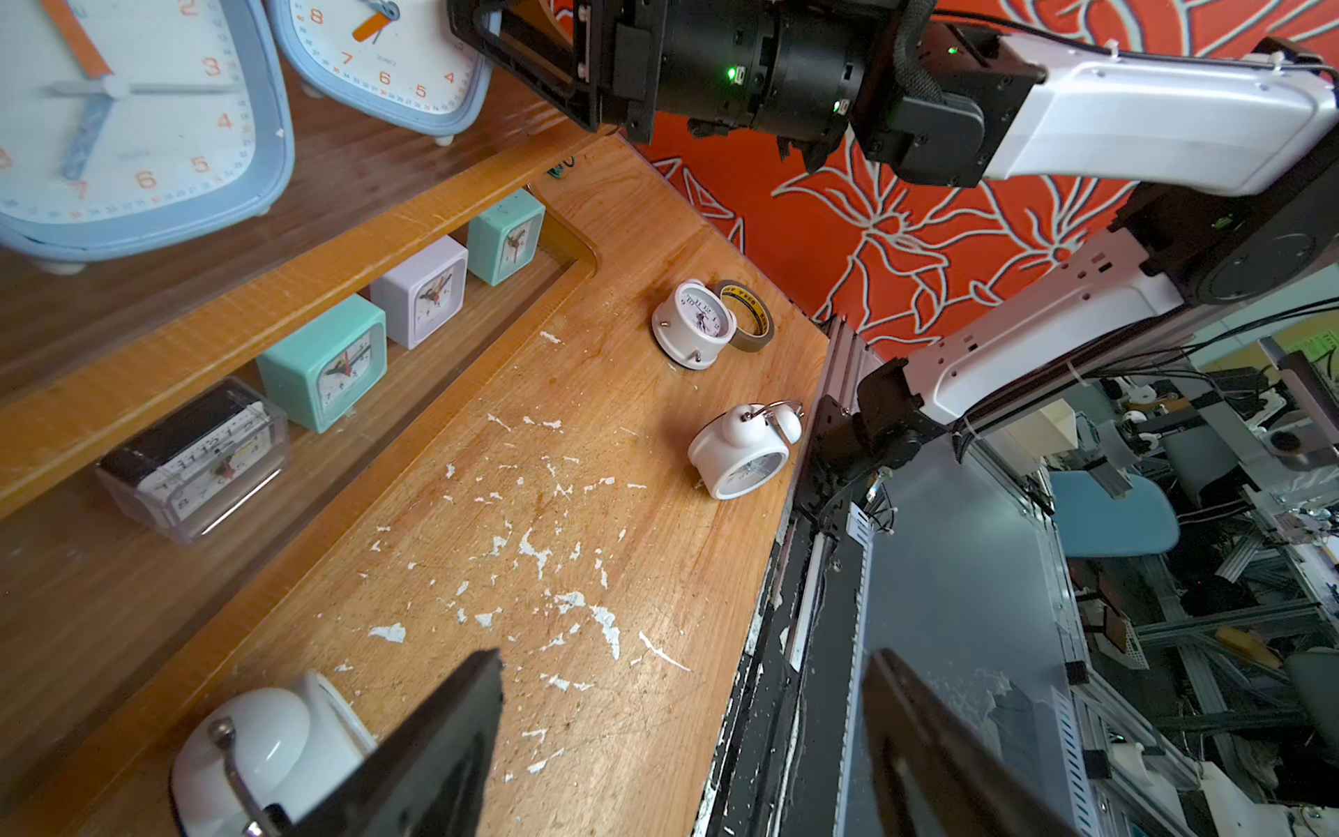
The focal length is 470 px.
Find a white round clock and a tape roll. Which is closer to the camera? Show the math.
White round clock: at (694, 323), depth: about 51.3 cm
Tape roll: at (750, 338), depth: about 59.7 cm
Comparison: 51.3 < 59.7
Closer: white round clock
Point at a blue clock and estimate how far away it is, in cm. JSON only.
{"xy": [146, 126], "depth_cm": 14.9}
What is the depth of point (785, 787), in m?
0.357
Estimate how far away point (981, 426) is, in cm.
79.4
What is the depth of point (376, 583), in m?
0.281
